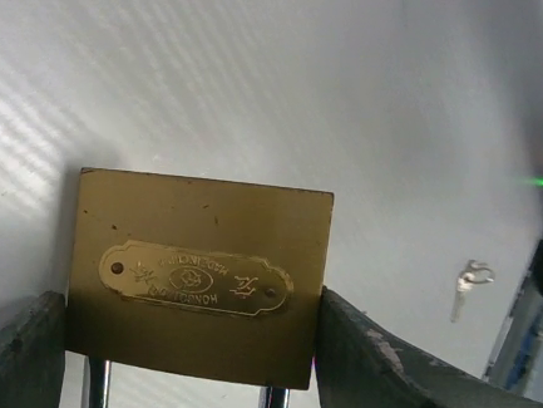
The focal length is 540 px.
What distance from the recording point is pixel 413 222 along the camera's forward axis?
0.306 meters

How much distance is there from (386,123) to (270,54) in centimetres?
9.1

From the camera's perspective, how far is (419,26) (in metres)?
0.276

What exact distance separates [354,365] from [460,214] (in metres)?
0.273

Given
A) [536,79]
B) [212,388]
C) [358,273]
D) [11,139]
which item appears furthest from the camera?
[536,79]

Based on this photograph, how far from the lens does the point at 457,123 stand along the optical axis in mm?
327

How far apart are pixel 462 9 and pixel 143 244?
246mm

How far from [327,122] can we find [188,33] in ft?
0.268

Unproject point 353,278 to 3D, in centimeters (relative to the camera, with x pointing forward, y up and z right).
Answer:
(26.6, -3.6, 3.8)

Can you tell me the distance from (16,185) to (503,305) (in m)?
0.421

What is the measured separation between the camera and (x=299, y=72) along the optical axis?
0.690ft

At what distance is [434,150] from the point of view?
312 mm

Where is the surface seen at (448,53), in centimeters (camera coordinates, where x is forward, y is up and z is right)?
(30.4, 7.9, 9.2)

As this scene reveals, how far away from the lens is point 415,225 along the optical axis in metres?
0.310

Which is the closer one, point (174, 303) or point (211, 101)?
point (174, 303)

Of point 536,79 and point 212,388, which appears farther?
point 536,79

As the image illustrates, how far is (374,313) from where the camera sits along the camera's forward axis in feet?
0.949

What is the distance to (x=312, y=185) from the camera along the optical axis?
0.228 m

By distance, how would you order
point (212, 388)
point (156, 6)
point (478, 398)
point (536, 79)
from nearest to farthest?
point (478, 398)
point (156, 6)
point (212, 388)
point (536, 79)

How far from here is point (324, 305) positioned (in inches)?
5.21

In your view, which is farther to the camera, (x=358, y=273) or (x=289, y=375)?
(x=358, y=273)

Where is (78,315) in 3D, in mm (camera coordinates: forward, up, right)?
(132, -28, -49)

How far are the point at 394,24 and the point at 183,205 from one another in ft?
0.546
